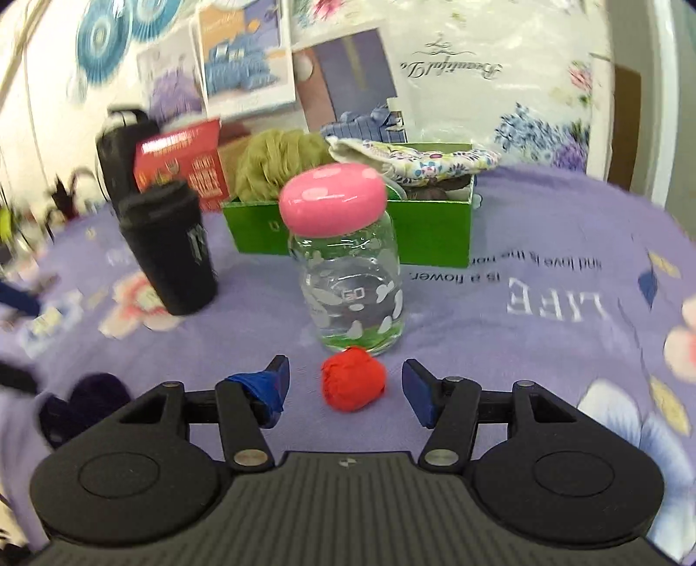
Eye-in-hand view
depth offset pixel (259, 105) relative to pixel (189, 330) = 22.1 cm
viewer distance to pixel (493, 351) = 21.3 cm
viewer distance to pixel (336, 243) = 18.5 cm
